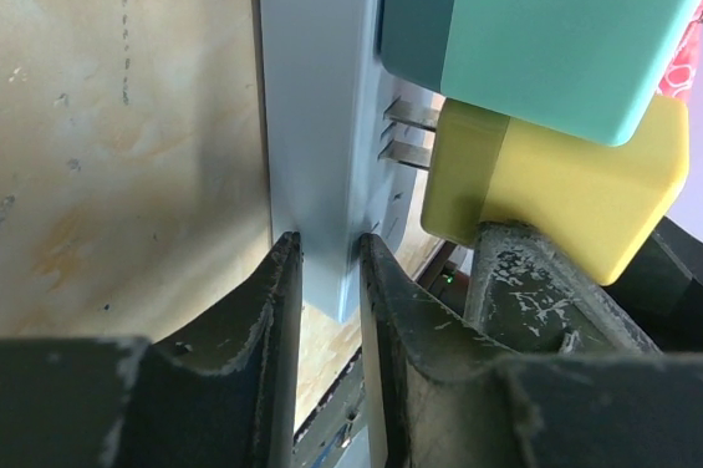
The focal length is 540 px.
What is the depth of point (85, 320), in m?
0.10
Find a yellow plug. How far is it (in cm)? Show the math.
Position in the image: (516, 172)
Opposite edges: (426, 190), (679, 190)
Size in the image = 679 − 426 = 253 px
Physical size ≈ 4.7 cm
Distance = focal length × physical size ÷ size in the image = 540 × 4.7 ÷ 253 = 10.0 cm
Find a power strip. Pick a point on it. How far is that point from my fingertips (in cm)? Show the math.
Where the fingertips would meet: pixel (329, 245), depth ≈ 14.9 cm
Power strip: pixel (341, 193), depth ≈ 12.8 cm
Ahead = object depth − fingertip depth = 12.8 − 14.9 = -2.1 cm
Right of the fingertips ≈ 0.3 cm
Down from the fingertips ≈ -1.5 cm
Straight-line distance = √(ahead² + right² + down²) = √((-2.1)² + 0.3² + (-1.5)²) = 2.6 cm
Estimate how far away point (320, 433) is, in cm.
32.5
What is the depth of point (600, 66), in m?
0.08
